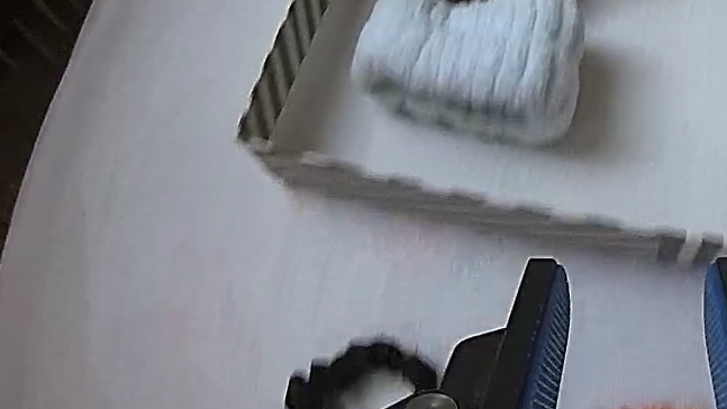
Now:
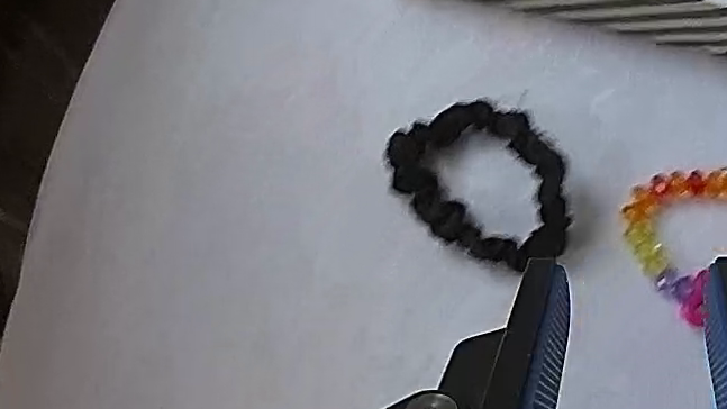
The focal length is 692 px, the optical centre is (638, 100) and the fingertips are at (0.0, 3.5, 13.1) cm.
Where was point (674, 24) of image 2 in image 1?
[591, 239]
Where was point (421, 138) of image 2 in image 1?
[321, 384]
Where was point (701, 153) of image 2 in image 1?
[631, 378]
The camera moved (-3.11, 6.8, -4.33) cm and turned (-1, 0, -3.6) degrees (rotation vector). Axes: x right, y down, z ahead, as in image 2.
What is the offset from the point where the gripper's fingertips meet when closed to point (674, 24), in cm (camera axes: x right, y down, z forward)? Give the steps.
Same point in image 1: (591, 239)
Lens distortion: small
With the camera's turn undone = (591, 239) rotated by (1, 0, 3.6) degrees = (583, 223)
Shift in y = 223 - 24 = 199 px
Pixels from centre = 223 - 100 = 123 px
Depth = (focal length × move down - pixels from centre × move ahead) / shift = (692 × 6.8 - 123 × (-4.33)) / 199 = (4705.6 - (-532.59)) / 199 = 5238.19 / 199 = 26.3 cm
Right of the camera = (x - centre x) × depth / focal length = (674 - 638) × 26.3 / 692 = 1.4 cm
Down from the camera = (y - centre y) × depth / focal length = (24 - 100) × 26.3 / 692 = -2.9 cm
From the fingertips = (right, down, depth) - fingertips = (1.4, -2.9, 26.3) - (0.0, 3.5, 13.1) = (1.4, -6.4, 13.2) cm
Between the fingers? no
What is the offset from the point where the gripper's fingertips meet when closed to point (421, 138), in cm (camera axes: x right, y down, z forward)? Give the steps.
Same point in image 1: (321, 384)
Lens distortion: too large to triangulate
Depth by eye ≈ 24.0 cm
Right of the camera ≈ -7.8 cm
Down from the camera ≈ 1.4 cm
From the fingertips = (right, down, depth) - fingertips = (-7.8, 1.4, 24.0) - (0.0, 3.5, 13.1) = (-7.8, -2.1, 10.9) cm
Between the fingers? no
